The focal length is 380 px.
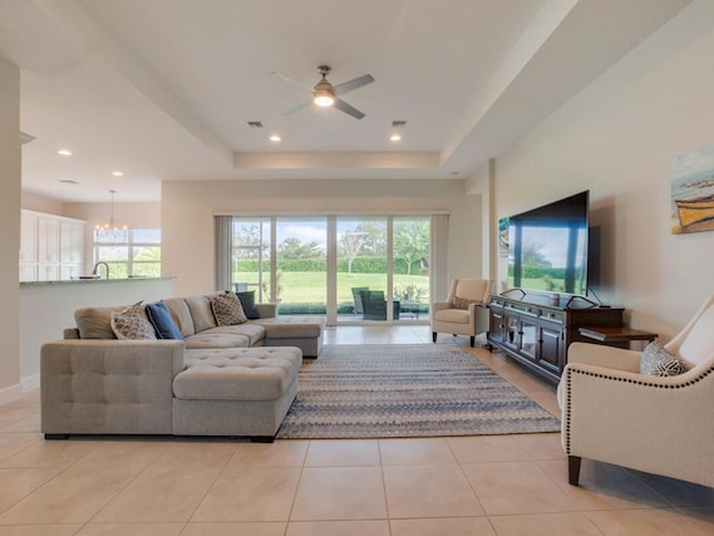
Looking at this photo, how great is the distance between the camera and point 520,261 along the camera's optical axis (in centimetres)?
431

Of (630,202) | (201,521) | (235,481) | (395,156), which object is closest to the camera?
(201,521)

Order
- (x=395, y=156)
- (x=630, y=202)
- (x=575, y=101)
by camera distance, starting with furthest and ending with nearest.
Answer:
(x=395, y=156) → (x=575, y=101) → (x=630, y=202)

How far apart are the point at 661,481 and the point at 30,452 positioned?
3.50 m

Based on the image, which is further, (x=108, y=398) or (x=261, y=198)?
(x=261, y=198)

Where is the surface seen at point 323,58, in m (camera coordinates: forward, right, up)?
(3.48, -0.30, 1.90)

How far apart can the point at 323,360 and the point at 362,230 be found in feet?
11.2

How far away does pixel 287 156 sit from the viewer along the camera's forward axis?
6.28 metres

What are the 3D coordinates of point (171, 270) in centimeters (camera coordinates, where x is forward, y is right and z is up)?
(714, -339, -5)

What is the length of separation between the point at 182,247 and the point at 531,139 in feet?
19.8

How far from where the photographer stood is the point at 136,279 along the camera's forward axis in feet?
17.0

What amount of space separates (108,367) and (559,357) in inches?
129

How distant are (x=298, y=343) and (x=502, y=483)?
2.89m

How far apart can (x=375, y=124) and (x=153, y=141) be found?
2.86 metres

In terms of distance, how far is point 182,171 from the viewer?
6.52 m

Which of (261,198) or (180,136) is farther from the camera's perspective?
(261,198)

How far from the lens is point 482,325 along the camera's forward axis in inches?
204

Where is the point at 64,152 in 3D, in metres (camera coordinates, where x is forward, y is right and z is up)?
(5.63, -4.16, 1.65)

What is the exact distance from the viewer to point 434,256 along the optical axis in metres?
7.09

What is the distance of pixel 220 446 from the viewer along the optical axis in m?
2.36

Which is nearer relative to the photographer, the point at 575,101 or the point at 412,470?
the point at 412,470

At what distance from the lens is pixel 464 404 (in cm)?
294

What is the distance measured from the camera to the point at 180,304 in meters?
3.92
